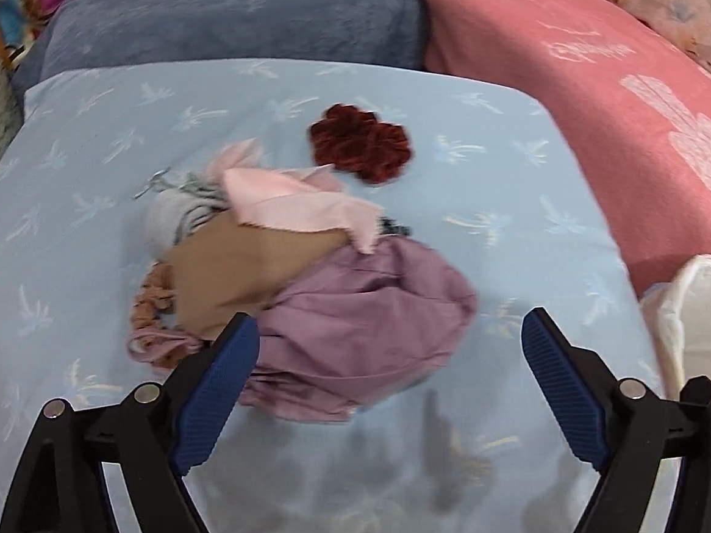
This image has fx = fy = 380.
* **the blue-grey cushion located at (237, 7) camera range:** 50.1 centimeters
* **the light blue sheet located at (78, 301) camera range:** 19.3 centimeters
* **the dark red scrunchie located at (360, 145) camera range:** 29.7 centimeters
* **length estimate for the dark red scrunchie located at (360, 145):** 8.8 centimeters
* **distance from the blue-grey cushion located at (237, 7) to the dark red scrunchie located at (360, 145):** 40.8 centimeters
